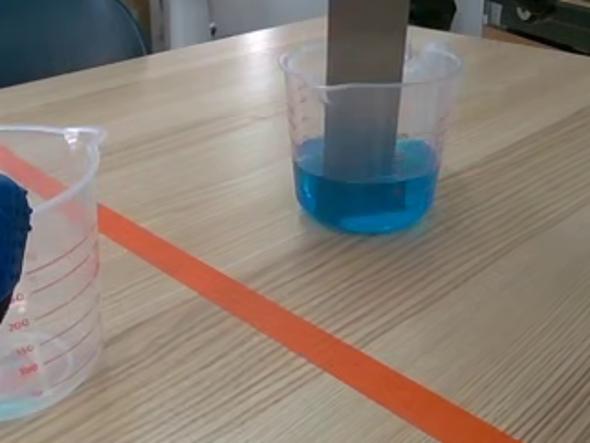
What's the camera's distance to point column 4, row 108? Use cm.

Around 58.4 cm.

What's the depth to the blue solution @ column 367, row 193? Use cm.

About 37.0 cm from the camera.

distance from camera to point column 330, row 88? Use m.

Close to 0.346 m.

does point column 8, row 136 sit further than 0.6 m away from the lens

nope

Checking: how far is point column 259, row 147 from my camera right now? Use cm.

It's about 50.7 cm away.

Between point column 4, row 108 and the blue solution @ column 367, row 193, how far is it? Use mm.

I'd say 359 mm.

